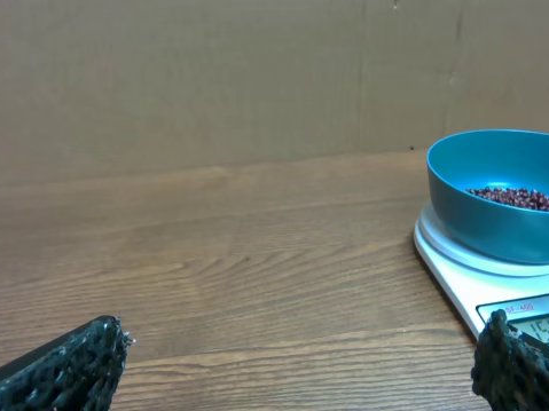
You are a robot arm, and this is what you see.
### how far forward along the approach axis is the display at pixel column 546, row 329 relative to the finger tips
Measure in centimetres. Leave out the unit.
13.7

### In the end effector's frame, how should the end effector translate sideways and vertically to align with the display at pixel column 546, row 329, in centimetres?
right: 17.9 / down: 13.2

